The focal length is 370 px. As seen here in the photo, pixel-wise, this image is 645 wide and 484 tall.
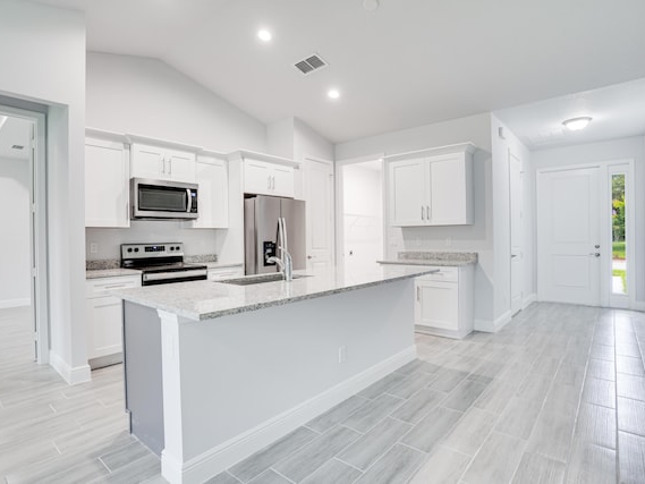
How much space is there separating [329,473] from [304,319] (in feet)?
2.82

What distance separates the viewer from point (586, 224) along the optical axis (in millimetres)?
6190

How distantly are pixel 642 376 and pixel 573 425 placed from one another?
1365 millimetres

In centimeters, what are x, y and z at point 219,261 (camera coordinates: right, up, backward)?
(-136, -25, -482)

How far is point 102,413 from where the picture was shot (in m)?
2.51

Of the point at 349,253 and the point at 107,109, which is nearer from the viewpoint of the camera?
the point at 107,109

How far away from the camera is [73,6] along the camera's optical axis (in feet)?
9.85

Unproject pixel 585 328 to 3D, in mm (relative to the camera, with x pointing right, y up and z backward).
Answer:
(3295, -1080, -4758)

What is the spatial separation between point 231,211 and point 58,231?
190 centimetres

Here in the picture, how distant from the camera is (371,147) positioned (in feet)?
18.1

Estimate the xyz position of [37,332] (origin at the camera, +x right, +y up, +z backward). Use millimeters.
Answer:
(-2753, -875, -3505)

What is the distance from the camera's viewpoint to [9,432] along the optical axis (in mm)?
2252

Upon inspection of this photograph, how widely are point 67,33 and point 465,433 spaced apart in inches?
165

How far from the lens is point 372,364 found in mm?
3022

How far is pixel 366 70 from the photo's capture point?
4043 mm

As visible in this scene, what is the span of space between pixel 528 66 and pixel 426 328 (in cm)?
300

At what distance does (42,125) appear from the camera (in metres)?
3.34

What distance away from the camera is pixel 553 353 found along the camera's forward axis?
12.4 ft

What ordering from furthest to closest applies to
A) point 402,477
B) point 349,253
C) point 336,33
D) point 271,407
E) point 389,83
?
point 349,253 > point 389,83 > point 336,33 > point 271,407 > point 402,477

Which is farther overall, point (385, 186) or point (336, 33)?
point (385, 186)

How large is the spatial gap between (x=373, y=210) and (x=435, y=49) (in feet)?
15.8

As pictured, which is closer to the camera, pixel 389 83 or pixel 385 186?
pixel 389 83

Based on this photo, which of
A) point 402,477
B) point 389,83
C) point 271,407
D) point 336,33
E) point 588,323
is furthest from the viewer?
point 588,323
